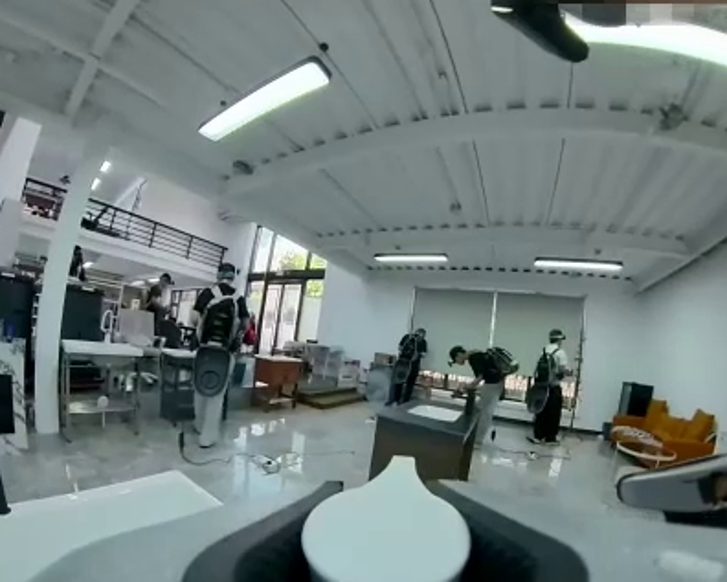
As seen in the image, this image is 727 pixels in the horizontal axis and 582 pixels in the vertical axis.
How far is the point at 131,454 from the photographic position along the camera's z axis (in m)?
1.626

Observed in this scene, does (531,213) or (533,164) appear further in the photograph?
(531,213)

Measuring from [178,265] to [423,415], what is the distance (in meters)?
5.978

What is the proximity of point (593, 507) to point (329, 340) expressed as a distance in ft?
18.170

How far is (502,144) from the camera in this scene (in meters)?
2.167

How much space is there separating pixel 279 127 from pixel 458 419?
2.786m

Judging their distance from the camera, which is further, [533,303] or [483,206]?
[533,303]

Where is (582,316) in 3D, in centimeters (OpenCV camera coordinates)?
(420.2, 33.7, 442.8)

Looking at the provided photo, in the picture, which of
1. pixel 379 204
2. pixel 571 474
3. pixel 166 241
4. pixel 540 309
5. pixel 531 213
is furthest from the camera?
pixel 166 241

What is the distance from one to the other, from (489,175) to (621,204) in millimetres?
1550

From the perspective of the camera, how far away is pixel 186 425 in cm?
255.6

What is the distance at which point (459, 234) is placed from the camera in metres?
3.798

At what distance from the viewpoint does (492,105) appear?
5.893 feet

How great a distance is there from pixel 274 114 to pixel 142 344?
2.920 m

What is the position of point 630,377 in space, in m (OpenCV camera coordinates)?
(4.871, 1.350, 3.600)

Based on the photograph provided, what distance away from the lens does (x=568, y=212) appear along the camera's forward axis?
9.236 ft

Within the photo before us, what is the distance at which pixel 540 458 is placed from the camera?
8.547 feet

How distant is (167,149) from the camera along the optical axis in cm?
264.2

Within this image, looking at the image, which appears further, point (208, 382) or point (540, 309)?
point (540, 309)

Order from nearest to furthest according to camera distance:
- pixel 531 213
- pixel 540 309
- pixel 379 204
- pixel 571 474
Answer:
pixel 571 474 → pixel 531 213 → pixel 379 204 → pixel 540 309

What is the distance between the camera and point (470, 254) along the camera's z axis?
4.813m

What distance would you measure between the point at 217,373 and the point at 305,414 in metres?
1.921

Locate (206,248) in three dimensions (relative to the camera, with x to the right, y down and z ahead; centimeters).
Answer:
(-334.9, -99.0, 563.8)
